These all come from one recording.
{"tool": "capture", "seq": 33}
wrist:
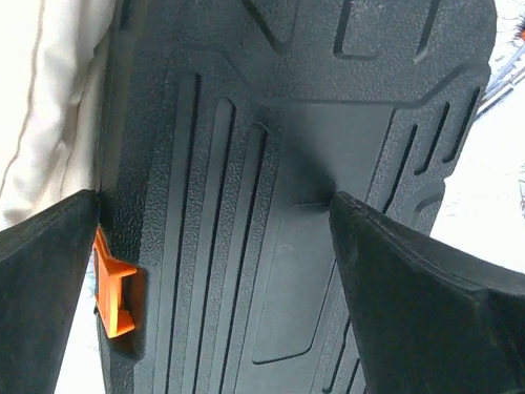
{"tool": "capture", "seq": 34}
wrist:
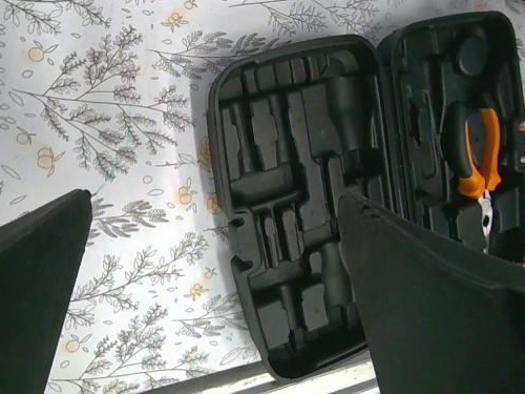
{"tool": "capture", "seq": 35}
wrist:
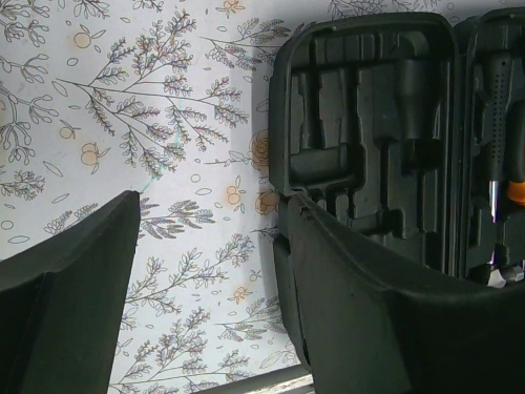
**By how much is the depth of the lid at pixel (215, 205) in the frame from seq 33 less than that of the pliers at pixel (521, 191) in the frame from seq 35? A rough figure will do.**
22cm.

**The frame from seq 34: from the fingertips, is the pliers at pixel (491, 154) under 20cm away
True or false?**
False.

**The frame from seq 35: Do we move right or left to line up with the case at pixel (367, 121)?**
Right.

